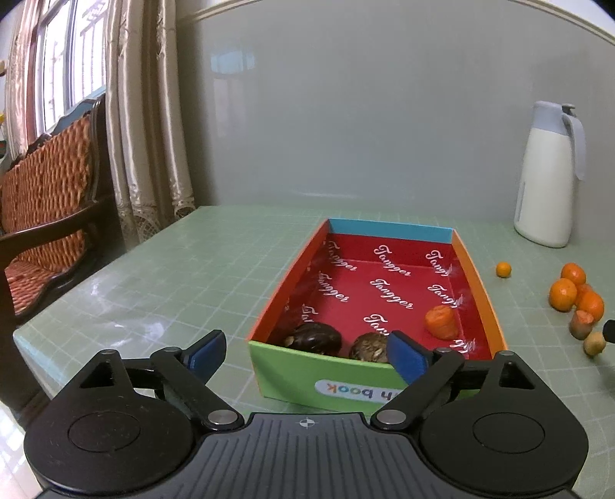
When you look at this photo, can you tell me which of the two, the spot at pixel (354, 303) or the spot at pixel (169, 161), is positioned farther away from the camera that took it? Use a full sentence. Seen from the camera, of the spot at pixel (354, 303) and the spot at pixel (169, 161) the further one is the spot at pixel (169, 161).
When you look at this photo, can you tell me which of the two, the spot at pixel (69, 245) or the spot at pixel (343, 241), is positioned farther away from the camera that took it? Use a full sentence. Seen from the camera, of the spot at pixel (69, 245) and the spot at pixel (343, 241) the further one is the spot at pixel (69, 245).
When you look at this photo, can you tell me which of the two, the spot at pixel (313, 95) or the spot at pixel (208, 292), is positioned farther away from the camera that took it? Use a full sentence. Seen from the camera, of the spot at pixel (313, 95) and the spot at pixel (208, 292) the further one is the spot at pixel (313, 95).
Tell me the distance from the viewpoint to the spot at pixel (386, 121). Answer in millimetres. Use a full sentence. From where the picture was taken, the spot at pixel (386, 121) is about 520 millimeters away.
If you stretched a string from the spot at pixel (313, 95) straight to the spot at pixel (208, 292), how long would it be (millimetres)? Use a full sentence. The distance of the spot at pixel (313, 95) from the spot at pixel (208, 292) is about 468 millimeters.
